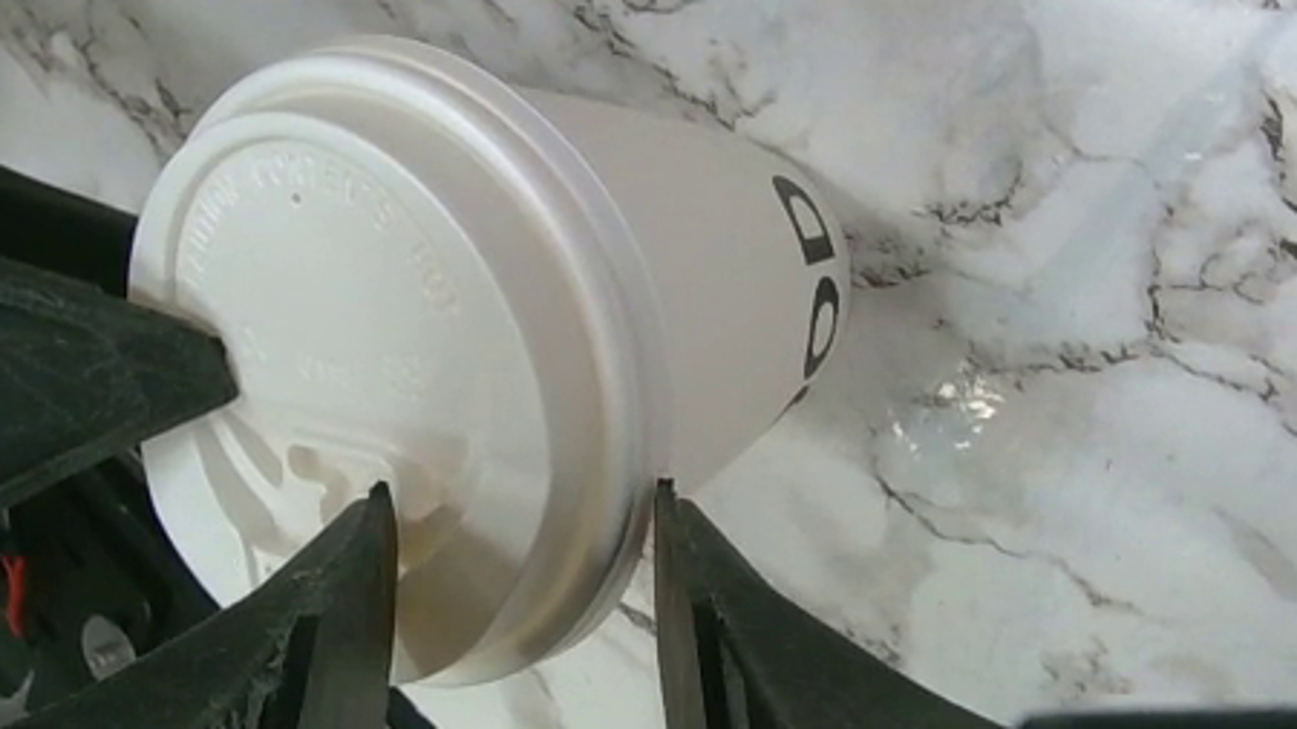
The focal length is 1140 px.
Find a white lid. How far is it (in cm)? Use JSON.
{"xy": [413, 272], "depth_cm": 13.8}
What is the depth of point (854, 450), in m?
0.240
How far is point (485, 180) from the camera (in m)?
0.137
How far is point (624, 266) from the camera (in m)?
0.140
